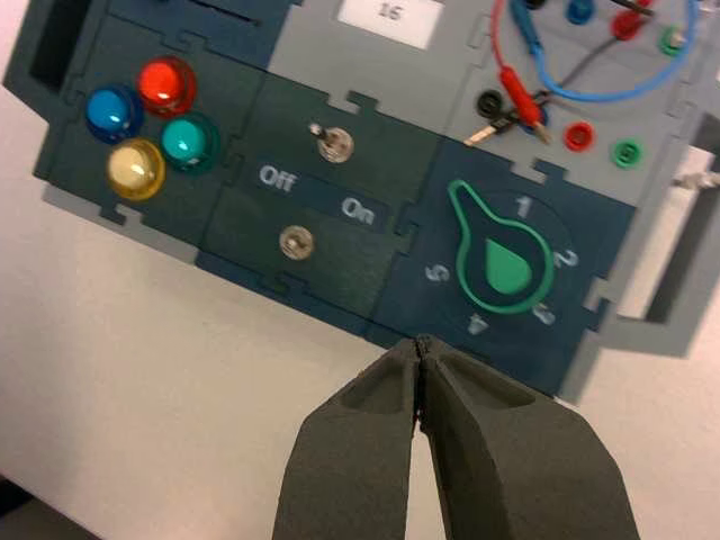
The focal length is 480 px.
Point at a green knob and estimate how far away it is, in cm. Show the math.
Pixel: (503, 262)
Edge pixels: (458, 250), (545, 241)
Size in pixels = sqrt((545 - 458)^2 + (250 - 241)^2) = 87 px
Actual size: about 3.9 cm
Depth = focal length * actual size / size in pixels = 480 * 3.9 / 87 = 21.5 cm
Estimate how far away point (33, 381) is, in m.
0.370
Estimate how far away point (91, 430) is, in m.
0.364
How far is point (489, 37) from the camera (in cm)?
23.6
